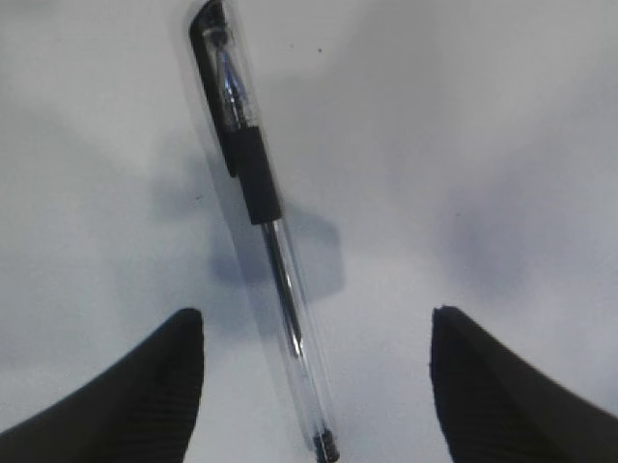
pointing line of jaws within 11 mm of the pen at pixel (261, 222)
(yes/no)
No.
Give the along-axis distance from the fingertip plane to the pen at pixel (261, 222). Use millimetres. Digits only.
37
